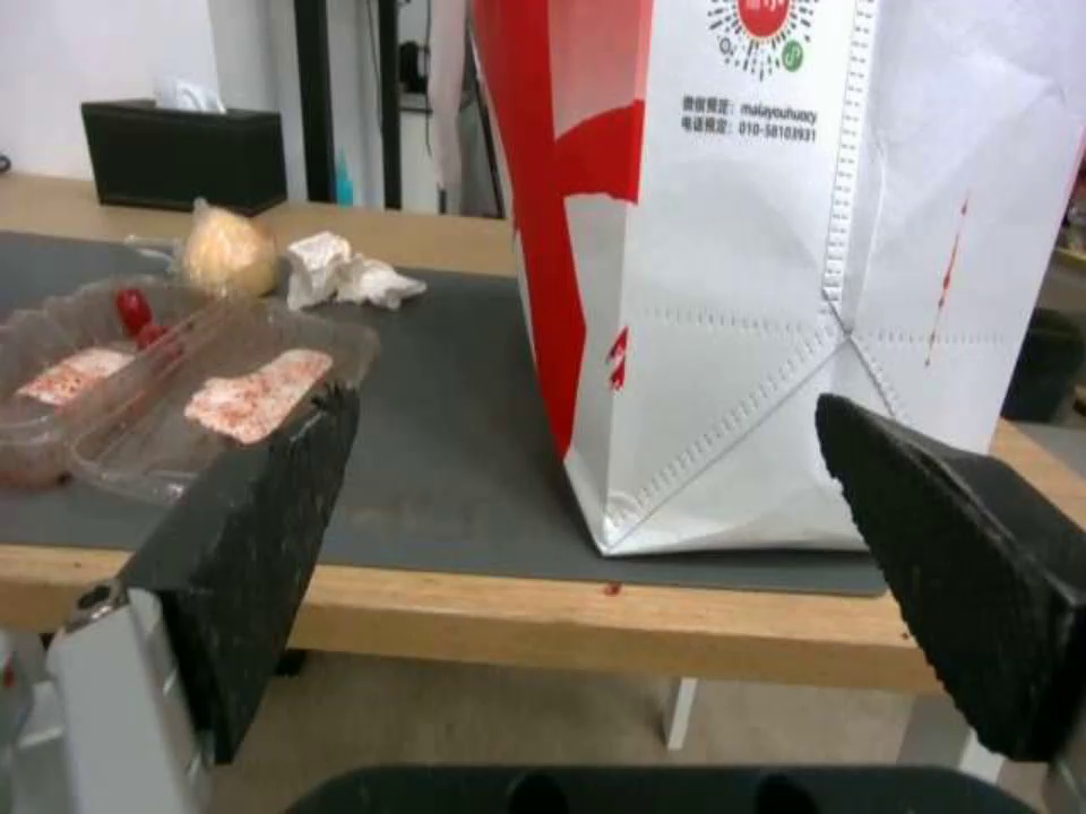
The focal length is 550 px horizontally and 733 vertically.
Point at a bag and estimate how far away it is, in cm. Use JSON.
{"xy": [782, 201], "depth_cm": 25.3}
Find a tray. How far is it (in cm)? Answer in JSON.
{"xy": [145, 450], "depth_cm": 31.8}
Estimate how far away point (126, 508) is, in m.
0.29
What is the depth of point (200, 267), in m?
0.48
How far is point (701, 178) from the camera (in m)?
0.25
